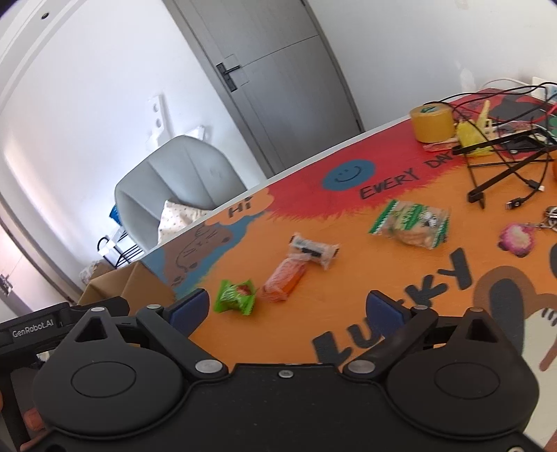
Quick one: depth of the point at <286, 163>? Tell me briefly.

The distance from the camera to the point at <286, 163> is 2.03m.

Quick one: depth of the point at <276, 85>? Tell me briefly.

The distance from the camera to the point at <276, 85> is 1.68m.

Quick one: depth of the point at <121, 239>? Tell me briefly.

The distance from the camera to the point at <121, 239> is 1.96m.

Quick one: depth of the point at <220, 93>? Tell me briefly.

The distance from the camera to the point at <220, 93> is 1.64m.

Quick one: depth of the point at <111, 95>? Tell me briefly.

The distance from the camera to the point at <111, 95> is 1.45m.

Quick one: depth of the point at <299, 93>? Tell me briefly.

The distance from the camera to the point at <299, 93> is 1.74m.

What's the depth of the point at <126, 54> in this frame? Tell me briefly.

In camera coordinates, the point at <126, 54> has a depth of 1.31m.

